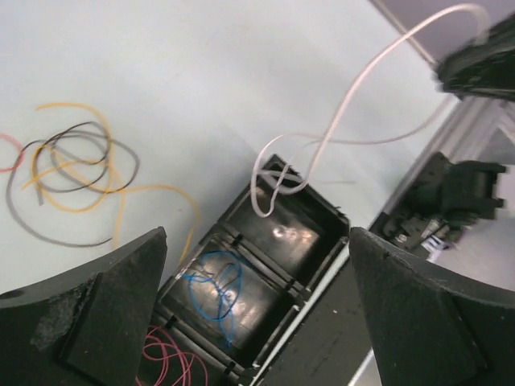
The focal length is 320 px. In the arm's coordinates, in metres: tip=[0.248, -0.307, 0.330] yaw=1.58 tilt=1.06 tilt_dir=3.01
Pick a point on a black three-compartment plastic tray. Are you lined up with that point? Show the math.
Black three-compartment plastic tray: at (285, 251)
Going straight down, the gripper lands at: (209, 240)
Error right in the image ≈ 0.123 m
Error up in the image ≈ -0.015 m
Image right, in the arm's axes = (cos(yaw), sin(yaw)) = (cos(1.58), sin(1.58)) = (-0.009, 1.000)
Image up, in the arm's axes = (-sin(yaw), cos(yaw)) = (-1.000, -0.009)
Move = error right × image right + error up × image up = 0.123 × (-0.009, 1.000) + (-0.015) × (-1.000, -0.009) = (0.014, 0.123) m
Target = tip + move = (0.248, -0.307) + (0.014, 0.123) = (0.262, -0.184) m
Distance to move = √(0.014² + 0.123²) = 0.124 m
Lined up (within 0.02 m)? 0.124 ≥ 0.02, so no
